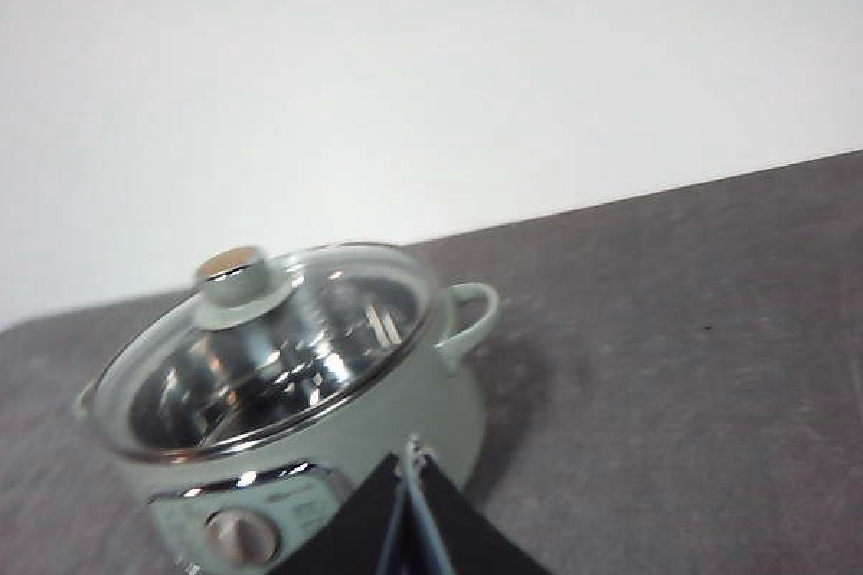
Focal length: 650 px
If the camera image were mistakenly flipped horizontally, would the lid appear to the right or left of the gripper? right
Does the lid lie within pixel columns 0 to width / 2? yes
